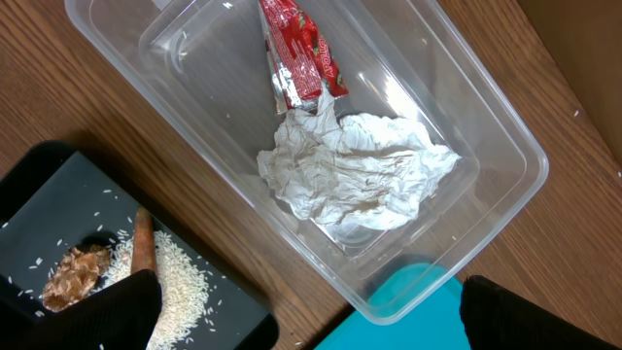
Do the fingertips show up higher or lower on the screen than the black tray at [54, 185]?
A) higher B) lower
B)
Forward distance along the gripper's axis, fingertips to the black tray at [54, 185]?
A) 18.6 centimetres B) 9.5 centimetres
A)
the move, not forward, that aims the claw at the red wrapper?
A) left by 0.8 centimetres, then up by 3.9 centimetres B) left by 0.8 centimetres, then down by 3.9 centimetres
A)
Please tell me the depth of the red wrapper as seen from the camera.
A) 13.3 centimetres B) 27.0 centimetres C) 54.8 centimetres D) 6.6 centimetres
B)
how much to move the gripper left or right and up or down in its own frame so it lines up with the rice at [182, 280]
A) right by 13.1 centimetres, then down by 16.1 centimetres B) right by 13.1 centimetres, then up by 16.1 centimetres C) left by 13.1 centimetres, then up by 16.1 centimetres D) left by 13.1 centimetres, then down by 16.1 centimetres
D)
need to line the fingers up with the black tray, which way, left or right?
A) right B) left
B)
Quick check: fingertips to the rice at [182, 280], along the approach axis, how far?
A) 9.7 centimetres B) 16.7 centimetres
B)
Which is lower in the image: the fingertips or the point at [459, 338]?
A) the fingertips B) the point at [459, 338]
B)
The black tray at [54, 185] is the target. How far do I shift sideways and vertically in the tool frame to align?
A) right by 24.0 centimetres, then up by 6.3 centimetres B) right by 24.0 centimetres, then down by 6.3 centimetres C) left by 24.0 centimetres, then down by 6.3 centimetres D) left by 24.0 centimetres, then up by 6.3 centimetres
C)
